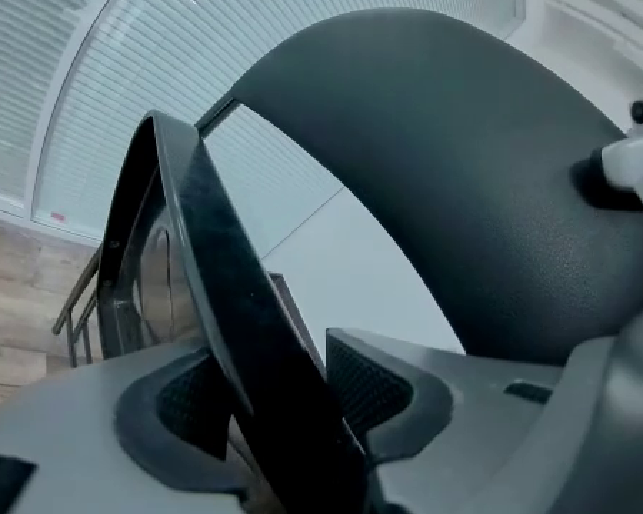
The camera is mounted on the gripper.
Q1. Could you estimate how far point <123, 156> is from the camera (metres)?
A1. Point <123, 156> sits about 0.42 metres away.

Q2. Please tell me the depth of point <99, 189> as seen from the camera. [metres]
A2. That's 0.44 metres.

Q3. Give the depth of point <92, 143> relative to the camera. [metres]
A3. 0.33 metres, roughly.

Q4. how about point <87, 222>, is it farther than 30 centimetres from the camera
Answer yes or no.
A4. Yes

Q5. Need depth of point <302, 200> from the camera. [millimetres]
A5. 1003 millimetres from the camera.

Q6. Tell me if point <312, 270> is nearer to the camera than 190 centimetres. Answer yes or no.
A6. Yes

